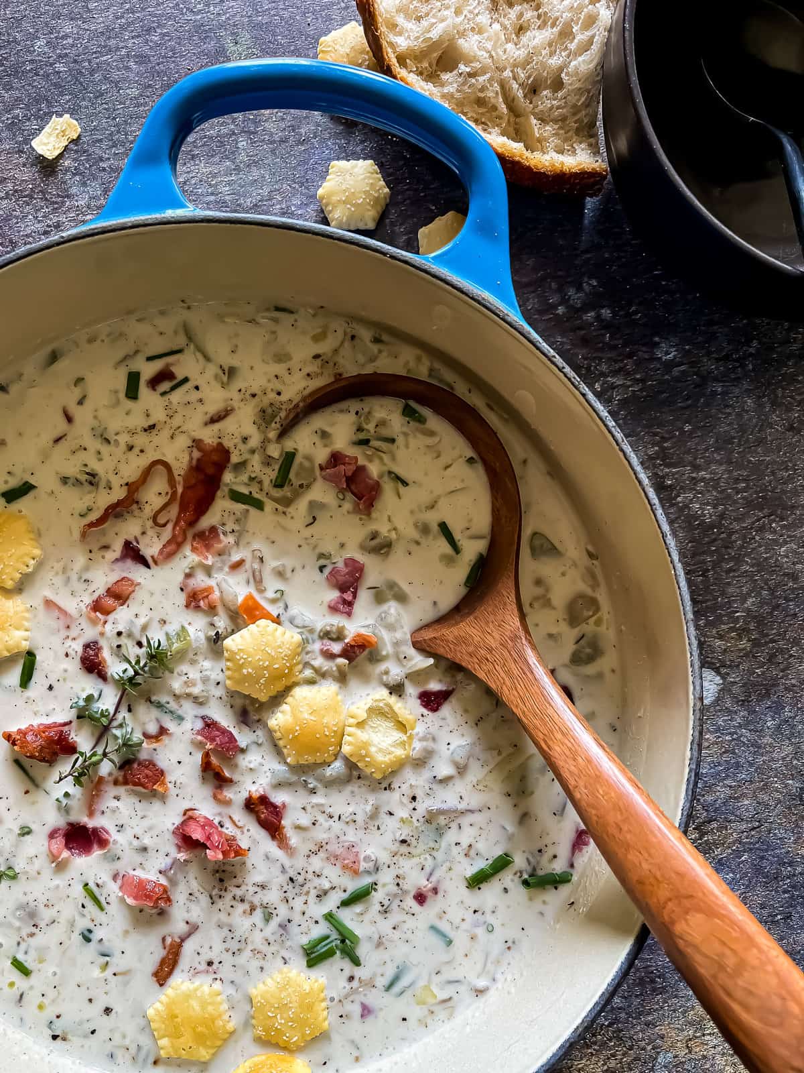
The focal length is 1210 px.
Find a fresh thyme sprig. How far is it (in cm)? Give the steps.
Pixel: (128, 684)
Edge pixels: (73, 780), (182, 626)
Span in the image = √((182 − 73)² + (780 − 626)²) = 189 px
Real span ≈ 5.4 cm
Distance = focal length × real span / span in the image = 1210 × 5.4 / 189 = 34.6 cm
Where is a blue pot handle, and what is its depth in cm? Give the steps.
Pixel: (341, 101)
Edge pixels: (151, 110), (505, 188)
Span in the image = √((505 − 151)² + (188 − 110)²) = 362 px
Real span ≈ 9.7 cm
Distance = focal length × real span / span in the image = 1210 × 9.7 / 362 = 32.4 cm
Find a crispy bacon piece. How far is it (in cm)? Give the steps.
Pixel: (195, 493)
Edge pixels: (160, 565), (218, 443)
Span in the image = √((218 − 160)² + (565 − 443)²) = 135 px
Real span ≈ 3.9 cm
Distance = focal length × real span / span in the image = 1210 × 3.9 / 135 = 35.0 cm
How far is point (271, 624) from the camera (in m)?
0.340
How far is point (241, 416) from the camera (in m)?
0.353
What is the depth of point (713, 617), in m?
0.365
